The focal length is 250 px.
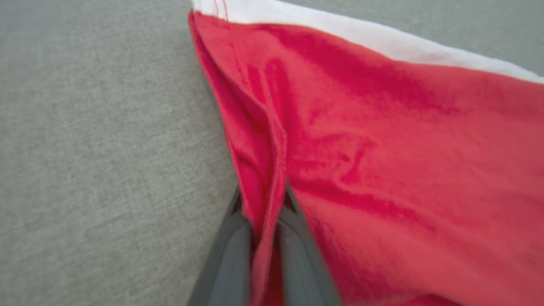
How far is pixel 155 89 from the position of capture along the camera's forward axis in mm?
122

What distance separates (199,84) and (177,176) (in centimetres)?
5.2

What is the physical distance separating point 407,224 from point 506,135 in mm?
82

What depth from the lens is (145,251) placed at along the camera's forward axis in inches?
3.41

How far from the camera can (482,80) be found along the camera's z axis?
0.129 meters

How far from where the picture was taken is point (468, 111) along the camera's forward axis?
0.417 feet

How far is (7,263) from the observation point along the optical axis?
78 millimetres

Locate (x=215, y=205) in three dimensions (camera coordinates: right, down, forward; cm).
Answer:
(-2.3, 2.1, 9.8)

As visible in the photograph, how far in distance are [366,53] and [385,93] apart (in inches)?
0.92

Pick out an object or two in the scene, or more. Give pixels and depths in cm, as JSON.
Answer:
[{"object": "red fabric", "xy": [400, 166], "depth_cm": 10.9}]

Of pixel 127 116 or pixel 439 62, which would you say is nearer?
pixel 127 116

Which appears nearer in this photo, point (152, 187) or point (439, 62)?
point (152, 187)

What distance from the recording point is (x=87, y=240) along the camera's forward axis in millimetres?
85

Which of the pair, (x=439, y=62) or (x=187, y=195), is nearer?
(x=187, y=195)

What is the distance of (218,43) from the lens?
12.0 cm

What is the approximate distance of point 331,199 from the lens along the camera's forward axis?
0.098 meters

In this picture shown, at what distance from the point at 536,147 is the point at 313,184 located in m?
0.123

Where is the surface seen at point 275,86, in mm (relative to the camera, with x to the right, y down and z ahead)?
(2, -33, 121)
